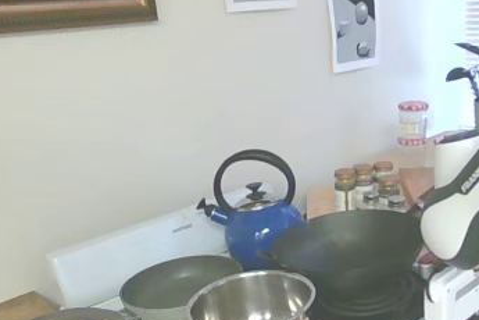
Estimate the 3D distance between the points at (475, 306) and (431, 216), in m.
0.219
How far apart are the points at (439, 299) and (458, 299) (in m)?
0.039
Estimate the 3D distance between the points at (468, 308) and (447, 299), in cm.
5.4
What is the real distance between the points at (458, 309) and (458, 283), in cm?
3.9
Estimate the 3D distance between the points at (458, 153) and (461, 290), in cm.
19.0
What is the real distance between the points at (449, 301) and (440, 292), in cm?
2.1
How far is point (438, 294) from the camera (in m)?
0.725
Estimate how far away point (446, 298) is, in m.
0.726
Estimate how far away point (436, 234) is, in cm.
61.9
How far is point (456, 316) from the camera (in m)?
0.748
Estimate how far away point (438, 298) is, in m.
0.726
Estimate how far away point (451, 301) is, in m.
0.736
